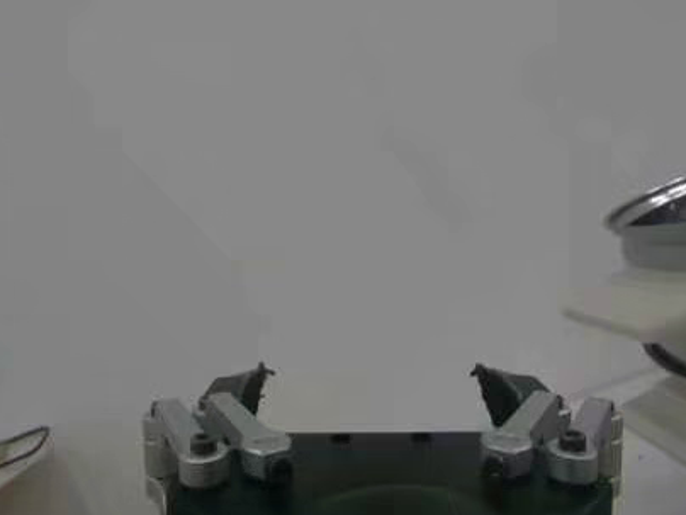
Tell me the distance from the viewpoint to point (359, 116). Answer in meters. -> 0.590
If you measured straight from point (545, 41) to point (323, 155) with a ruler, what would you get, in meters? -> 0.273
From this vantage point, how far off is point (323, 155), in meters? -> 0.589
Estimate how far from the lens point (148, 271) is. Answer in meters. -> 0.578
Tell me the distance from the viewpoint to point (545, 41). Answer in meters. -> 0.607
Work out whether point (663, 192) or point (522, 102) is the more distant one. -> point (522, 102)
